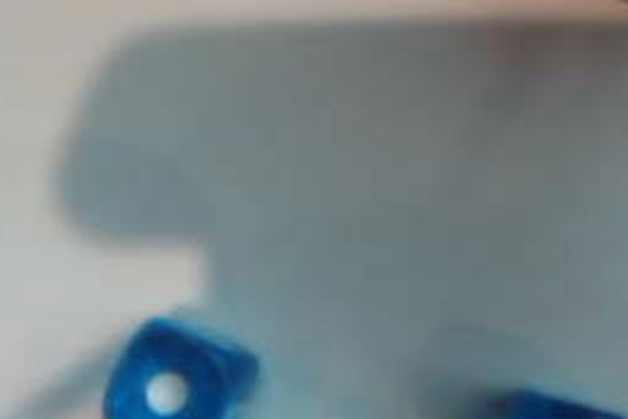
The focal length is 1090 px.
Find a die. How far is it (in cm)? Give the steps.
Pixel: (184, 379)
Opposite edges: (117, 361), (235, 417)
Size in the image = sqrt((235 - 117)**2 + (417 - 361)**2) = 131 px
Physical size ~ 1.3 cm
Distance from the camera = focal length * physical size / size in the image = 1090 * 1.3 / 131 = 10.8 cm
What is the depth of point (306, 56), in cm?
12.5
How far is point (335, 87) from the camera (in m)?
0.124
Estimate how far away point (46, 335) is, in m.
0.120
